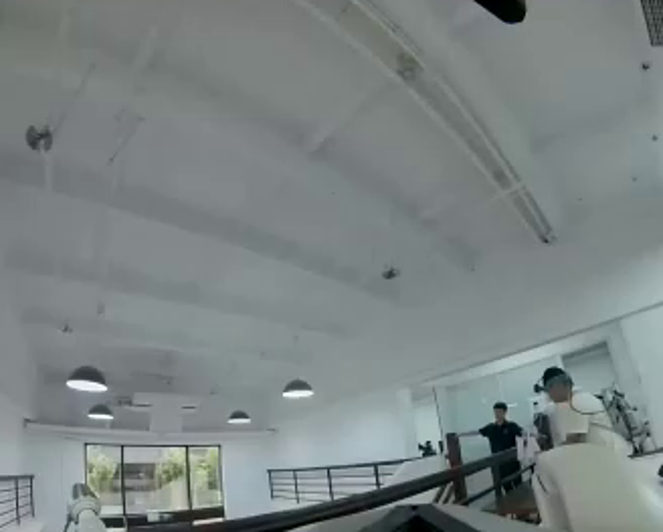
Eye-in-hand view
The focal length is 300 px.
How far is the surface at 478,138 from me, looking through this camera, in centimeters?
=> 265.9 cm
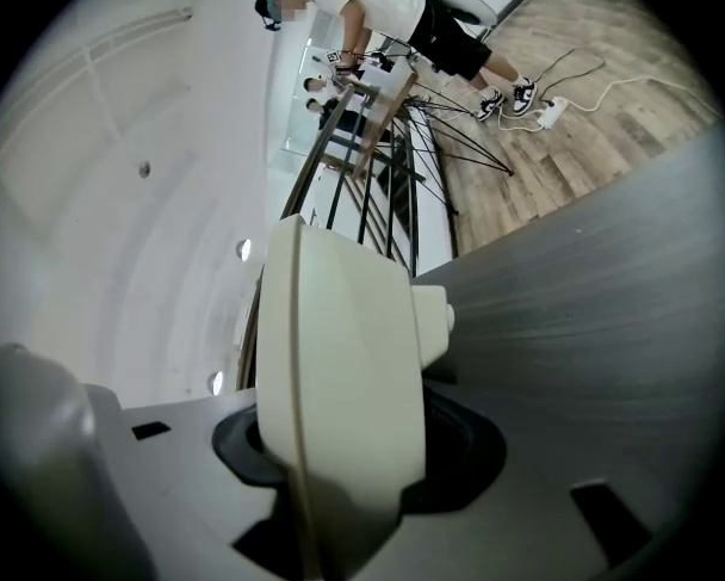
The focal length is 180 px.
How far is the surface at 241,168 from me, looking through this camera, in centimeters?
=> 296.3 cm
